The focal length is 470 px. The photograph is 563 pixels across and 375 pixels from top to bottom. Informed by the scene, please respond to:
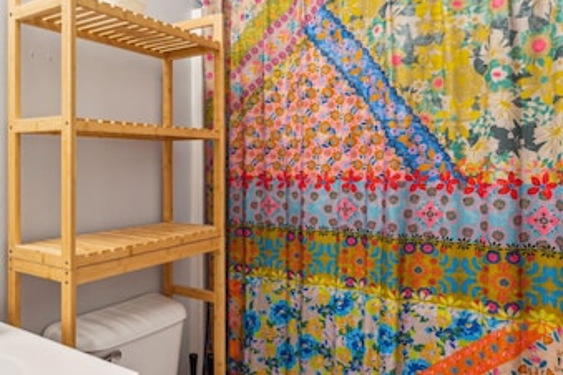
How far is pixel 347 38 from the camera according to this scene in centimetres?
166

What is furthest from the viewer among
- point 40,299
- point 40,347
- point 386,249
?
point 386,249

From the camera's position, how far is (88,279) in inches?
44.7

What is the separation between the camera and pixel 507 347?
1529mm

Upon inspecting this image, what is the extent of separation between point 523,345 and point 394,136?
703 mm

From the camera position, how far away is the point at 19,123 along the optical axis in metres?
1.14

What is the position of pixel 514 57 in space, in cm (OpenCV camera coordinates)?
(65, -38, 149)

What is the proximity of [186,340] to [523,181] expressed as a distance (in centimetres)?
129

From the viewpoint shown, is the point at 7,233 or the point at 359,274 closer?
the point at 7,233

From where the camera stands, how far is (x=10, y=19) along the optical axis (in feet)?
3.74

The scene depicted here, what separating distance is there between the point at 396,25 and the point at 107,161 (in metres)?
1.05

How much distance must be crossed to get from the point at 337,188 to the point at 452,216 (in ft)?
1.18

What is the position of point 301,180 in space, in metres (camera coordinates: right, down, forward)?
(0.06, -0.03, 1.75)

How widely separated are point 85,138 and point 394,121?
999 millimetres

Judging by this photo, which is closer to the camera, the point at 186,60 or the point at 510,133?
the point at 510,133

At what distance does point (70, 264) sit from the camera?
3.53ft

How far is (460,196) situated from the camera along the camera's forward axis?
61.5 inches

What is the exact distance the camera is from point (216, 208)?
1665 mm

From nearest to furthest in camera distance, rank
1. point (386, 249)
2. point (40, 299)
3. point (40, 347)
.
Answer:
point (40, 347), point (40, 299), point (386, 249)

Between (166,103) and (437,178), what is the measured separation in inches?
37.5

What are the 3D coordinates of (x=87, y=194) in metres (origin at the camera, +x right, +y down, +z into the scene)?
(-0.63, 0.02, 1.44)

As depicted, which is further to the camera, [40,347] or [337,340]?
[337,340]

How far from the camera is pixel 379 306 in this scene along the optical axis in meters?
1.66
